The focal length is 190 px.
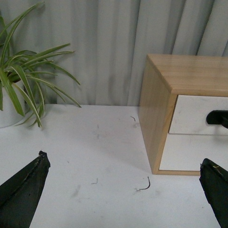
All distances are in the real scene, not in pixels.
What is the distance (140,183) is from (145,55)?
38.0 centimetres

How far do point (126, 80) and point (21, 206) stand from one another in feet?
1.989

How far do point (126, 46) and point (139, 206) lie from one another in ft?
1.472

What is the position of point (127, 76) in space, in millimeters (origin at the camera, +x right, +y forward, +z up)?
(44, 648, 126)

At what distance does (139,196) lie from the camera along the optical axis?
0.385 meters

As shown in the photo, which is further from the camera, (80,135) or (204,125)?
(80,135)

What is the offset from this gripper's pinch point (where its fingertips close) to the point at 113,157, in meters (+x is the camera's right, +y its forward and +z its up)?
(-0.005, 0.377, -0.087)

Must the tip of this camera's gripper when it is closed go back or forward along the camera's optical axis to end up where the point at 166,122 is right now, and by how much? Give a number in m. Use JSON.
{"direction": "forward", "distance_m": 0.259}

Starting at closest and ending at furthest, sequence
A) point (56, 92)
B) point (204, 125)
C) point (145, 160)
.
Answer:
1. point (204, 125)
2. point (145, 160)
3. point (56, 92)

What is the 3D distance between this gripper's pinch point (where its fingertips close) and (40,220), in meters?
0.310

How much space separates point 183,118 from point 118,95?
36.0 centimetres

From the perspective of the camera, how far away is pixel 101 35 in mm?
572

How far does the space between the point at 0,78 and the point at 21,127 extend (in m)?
0.164

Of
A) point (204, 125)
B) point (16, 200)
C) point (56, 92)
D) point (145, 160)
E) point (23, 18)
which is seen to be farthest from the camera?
point (56, 92)

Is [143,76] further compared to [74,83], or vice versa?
[74,83]

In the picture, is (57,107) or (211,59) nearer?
(211,59)

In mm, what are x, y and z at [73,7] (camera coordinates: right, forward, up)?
(-114, 535, 302)

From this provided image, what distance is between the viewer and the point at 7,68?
46.2 cm

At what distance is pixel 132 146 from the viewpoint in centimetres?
52.1

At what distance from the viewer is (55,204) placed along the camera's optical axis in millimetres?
354

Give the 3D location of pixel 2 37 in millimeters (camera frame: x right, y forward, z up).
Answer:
(-342, 562, 233)

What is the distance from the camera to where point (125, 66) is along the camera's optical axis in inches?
24.69

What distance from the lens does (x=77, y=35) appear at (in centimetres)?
57.4

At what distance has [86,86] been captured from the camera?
66.8cm

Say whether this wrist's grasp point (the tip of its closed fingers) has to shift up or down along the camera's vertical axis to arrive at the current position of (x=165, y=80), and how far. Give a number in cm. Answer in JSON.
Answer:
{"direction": "up", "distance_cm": 8.6}

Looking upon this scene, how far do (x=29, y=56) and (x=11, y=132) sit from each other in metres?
0.240

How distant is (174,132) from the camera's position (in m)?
0.369
